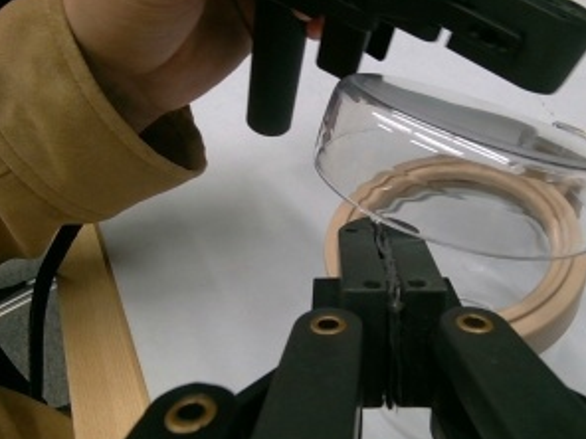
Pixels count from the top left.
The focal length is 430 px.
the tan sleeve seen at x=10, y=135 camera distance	21 centimetres
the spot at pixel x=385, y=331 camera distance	8 centimetres
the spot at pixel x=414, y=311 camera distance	7 centimetres
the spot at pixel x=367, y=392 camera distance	8 centimetres
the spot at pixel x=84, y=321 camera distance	27 centimetres
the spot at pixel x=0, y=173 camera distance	22 centimetres
